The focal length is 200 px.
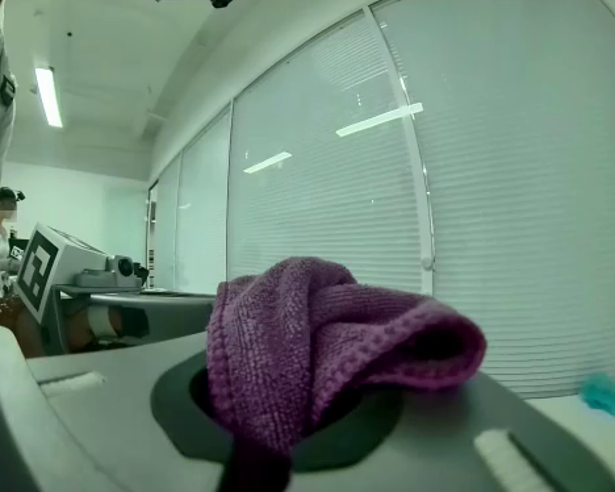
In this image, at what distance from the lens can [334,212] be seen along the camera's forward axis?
0.805 metres

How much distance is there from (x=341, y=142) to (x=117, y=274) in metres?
0.846

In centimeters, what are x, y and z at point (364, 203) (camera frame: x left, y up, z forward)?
(-21.6, 15.7, 72.7)

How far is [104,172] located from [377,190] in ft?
14.777

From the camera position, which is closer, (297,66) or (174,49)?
(297,66)

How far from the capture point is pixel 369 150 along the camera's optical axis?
700 millimetres

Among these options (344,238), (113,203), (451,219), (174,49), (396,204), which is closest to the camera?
(451,219)

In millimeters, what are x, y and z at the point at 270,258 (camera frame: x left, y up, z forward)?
(194, -67, 1028)

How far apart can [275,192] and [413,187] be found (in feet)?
2.153

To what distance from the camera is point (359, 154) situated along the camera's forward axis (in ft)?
2.385

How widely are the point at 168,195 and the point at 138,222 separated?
1666 millimetres

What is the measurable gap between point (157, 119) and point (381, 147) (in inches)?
155.56

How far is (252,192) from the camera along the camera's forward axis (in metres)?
1.114

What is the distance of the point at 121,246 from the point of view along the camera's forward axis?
9.167 ft

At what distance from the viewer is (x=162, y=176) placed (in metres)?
2.485

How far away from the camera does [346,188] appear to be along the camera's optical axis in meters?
0.769

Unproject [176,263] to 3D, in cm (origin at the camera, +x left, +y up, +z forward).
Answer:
(142.2, -22.7, 192.4)

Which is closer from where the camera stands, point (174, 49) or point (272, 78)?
point (272, 78)

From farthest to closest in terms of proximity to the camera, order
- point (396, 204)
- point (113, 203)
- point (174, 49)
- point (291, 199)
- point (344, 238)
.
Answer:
point (113, 203)
point (174, 49)
point (291, 199)
point (344, 238)
point (396, 204)

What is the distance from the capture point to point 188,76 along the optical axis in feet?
5.961

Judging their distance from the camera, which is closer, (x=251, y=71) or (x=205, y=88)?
(x=251, y=71)

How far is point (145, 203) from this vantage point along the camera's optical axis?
3.123 metres

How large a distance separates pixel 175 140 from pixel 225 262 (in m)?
2.064
